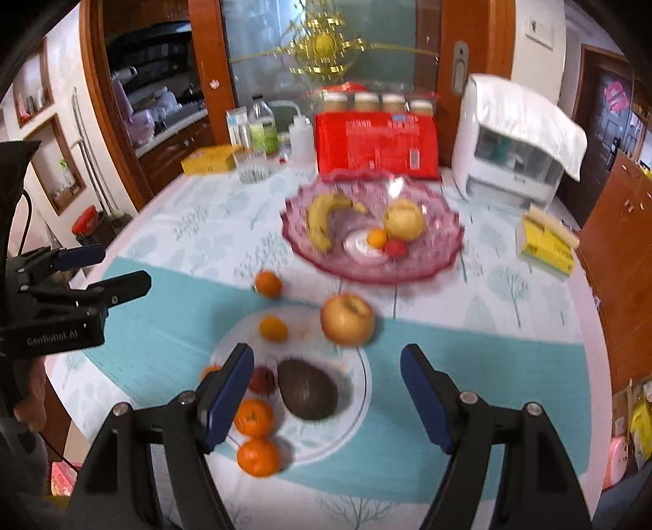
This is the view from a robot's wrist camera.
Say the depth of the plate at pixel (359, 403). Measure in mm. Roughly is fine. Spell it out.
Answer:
two hundred fifty-seven millimetres
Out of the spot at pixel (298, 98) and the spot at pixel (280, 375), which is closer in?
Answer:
the spot at pixel (280, 375)
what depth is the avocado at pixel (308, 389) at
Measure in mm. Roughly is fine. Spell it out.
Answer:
two hundred twenty-three millimetres
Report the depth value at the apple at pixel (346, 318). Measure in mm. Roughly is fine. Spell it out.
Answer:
two hundred sixty-one millimetres
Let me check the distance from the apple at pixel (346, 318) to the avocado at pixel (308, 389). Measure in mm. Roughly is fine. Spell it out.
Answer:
eighty-four millimetres
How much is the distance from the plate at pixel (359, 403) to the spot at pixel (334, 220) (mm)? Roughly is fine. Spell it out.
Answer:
three hundred one millimetres
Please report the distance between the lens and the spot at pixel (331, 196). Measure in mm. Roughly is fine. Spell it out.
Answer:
three hundred ninety-seven millimetres
